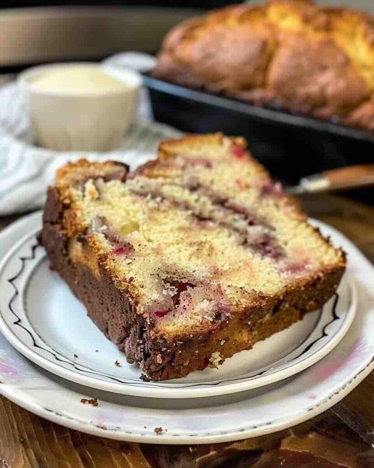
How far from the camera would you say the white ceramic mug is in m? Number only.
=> 0.568
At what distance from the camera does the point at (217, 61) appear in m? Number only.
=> 0.589
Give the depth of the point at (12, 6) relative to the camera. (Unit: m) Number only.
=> 0.747
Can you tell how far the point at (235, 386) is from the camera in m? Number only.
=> 0.319
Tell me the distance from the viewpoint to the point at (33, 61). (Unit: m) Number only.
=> 0.802
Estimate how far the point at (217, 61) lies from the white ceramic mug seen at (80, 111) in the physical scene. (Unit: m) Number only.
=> 0.106
